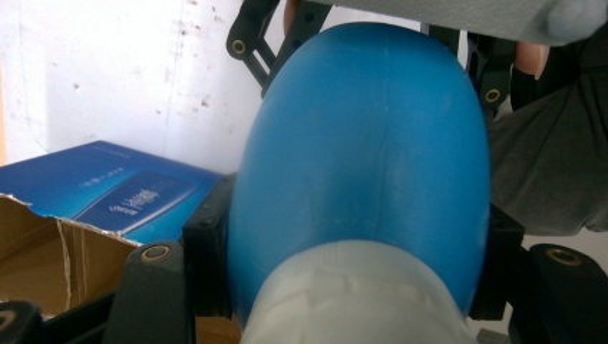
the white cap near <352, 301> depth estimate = 4.6 cm
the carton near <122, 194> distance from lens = 28.0 cm
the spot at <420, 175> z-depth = 6.2 cm
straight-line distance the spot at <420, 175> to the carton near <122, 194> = 28.9 cm
